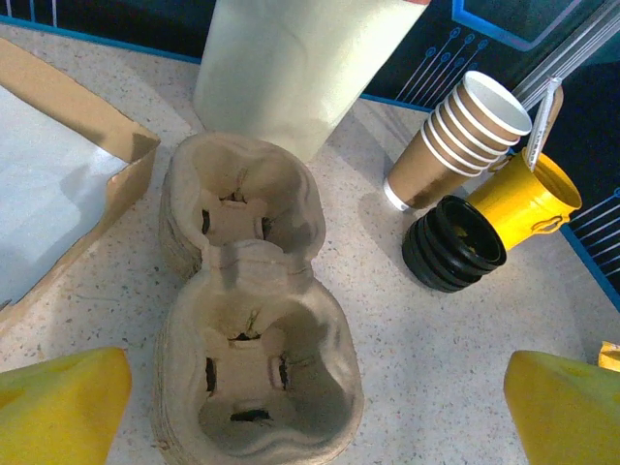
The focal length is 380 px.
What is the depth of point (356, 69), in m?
0.319
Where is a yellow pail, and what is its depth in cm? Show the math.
Pixel: (524, 202)
Endpoints: (502, 168), (552, 232)
Apparent size = sqrt((552 - 502)^2 + (232 - 168)^2) = 81 px
Actual size: about 10.1 cm
Distance = focal length * actual size / apparent size = 380 * 10.1 / 81 = 47.4 cm
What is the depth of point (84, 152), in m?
0.299
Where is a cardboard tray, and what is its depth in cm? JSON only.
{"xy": [35, 81], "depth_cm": 28.6}
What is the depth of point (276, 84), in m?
0.304
